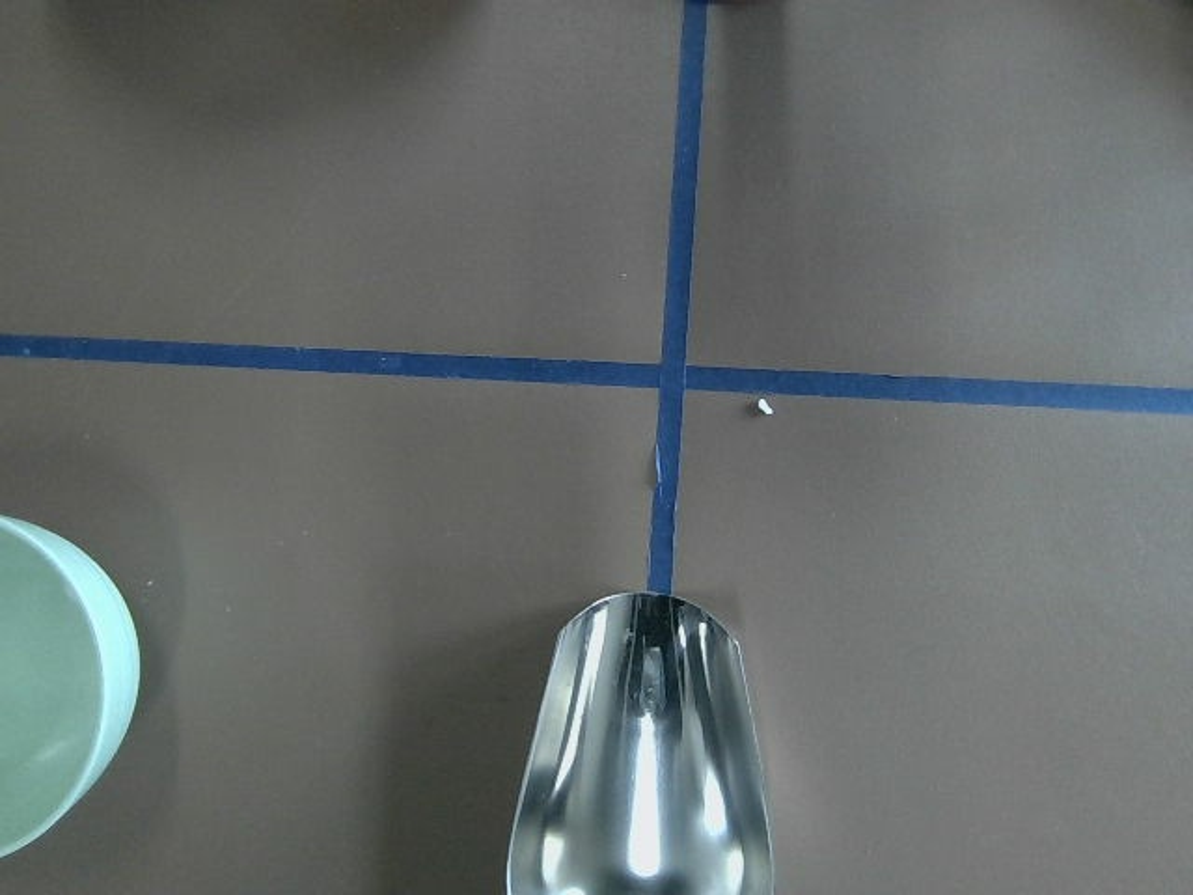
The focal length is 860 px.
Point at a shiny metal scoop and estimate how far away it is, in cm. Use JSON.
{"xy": [673, 828], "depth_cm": 33.0}
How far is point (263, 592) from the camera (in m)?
0.372
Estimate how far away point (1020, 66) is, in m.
0.345
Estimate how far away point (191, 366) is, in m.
0.377
